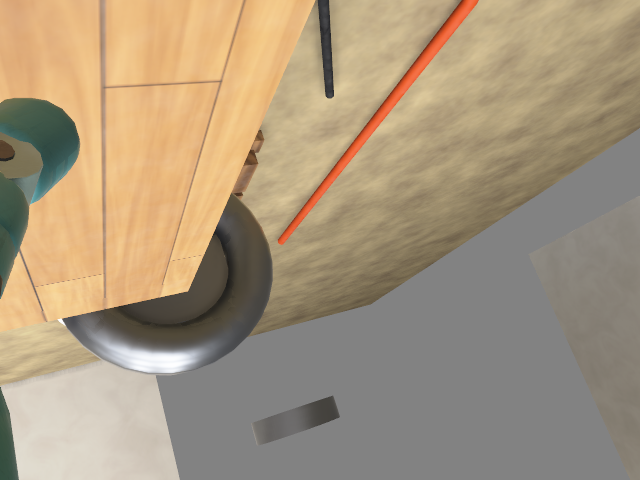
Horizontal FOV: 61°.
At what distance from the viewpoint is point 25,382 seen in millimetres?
5375

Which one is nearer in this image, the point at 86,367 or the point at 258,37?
the point at 258,37

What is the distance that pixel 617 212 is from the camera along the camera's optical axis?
704.5 centimetres

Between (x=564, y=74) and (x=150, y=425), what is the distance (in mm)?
4950

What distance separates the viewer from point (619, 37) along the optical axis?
2.553 meters

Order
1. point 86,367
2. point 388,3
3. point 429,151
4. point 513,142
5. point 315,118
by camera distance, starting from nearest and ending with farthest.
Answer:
point 388,3 → point 315,118 → point 429,151 → point 513,142 → point 86,367

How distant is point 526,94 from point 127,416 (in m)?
4.818

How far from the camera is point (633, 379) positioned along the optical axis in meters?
7.262

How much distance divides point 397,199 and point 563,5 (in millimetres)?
1813

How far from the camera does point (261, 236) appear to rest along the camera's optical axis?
1905mm

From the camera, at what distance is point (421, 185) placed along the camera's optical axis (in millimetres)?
3667

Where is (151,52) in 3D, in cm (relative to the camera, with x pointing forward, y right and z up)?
(51.1, -15.8, 17.5)

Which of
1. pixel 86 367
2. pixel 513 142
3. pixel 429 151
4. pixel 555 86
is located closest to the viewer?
pixel 555 86

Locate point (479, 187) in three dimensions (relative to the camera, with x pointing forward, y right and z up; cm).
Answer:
(415.6, 121.3, 39.9)

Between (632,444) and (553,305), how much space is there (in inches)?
82.76

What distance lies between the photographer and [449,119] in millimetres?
2808

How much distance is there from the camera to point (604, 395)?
25.317ft

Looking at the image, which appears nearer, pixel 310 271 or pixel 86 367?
pixel 310 271

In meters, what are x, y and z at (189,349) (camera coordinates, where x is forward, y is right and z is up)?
(1.669, -0.399, -0.335)

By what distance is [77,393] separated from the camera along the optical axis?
5.493 m

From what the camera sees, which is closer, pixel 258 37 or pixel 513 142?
pixel 258 37

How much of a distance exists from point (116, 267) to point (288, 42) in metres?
0.623

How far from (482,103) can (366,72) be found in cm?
88.5
